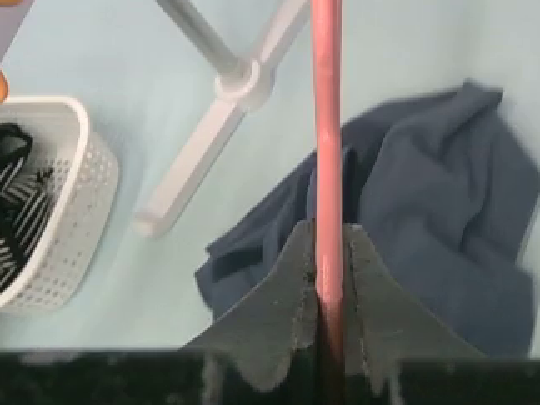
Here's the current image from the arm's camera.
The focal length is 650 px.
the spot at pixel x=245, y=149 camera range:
0.668m
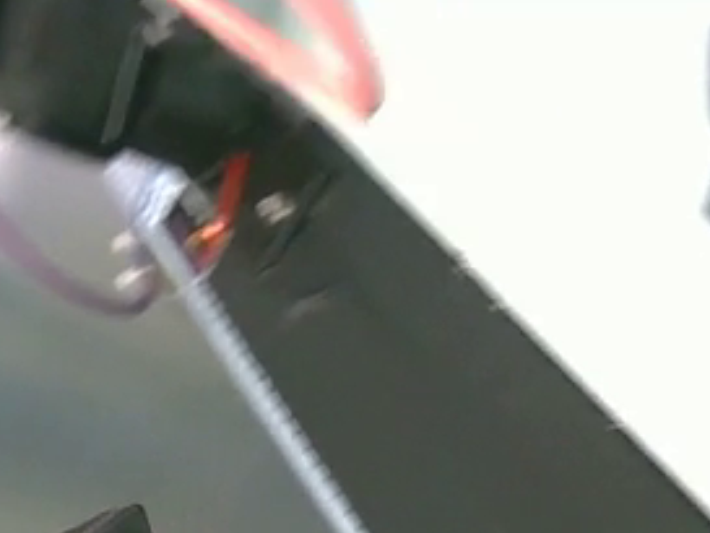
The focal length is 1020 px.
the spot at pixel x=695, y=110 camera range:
0.376m
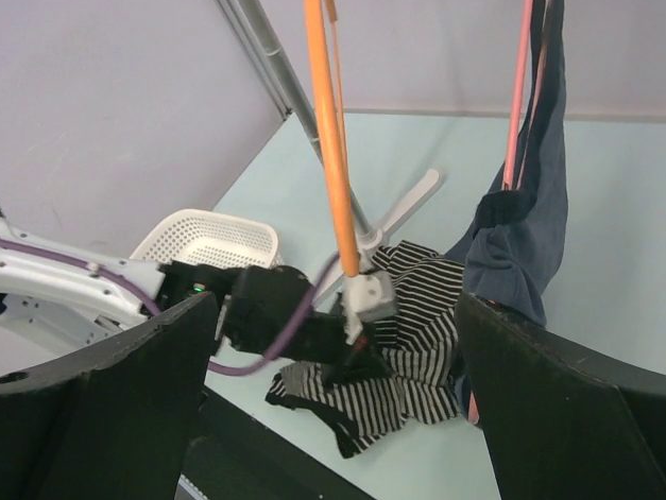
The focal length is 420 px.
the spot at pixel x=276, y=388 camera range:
0.633m
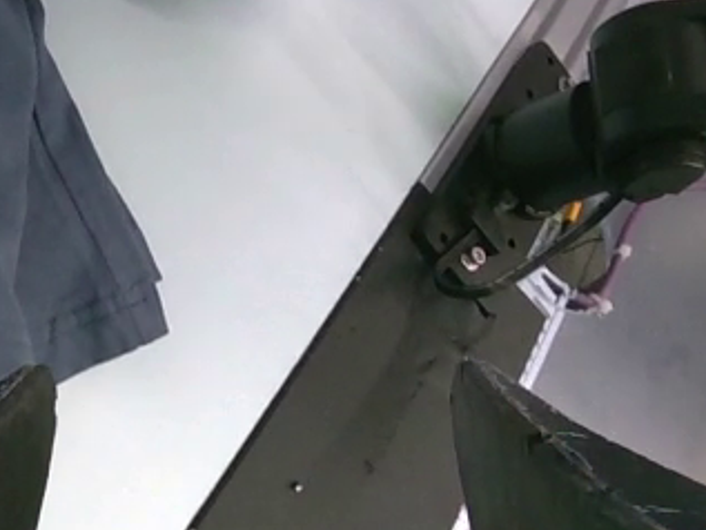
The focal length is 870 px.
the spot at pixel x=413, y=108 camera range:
0.503m
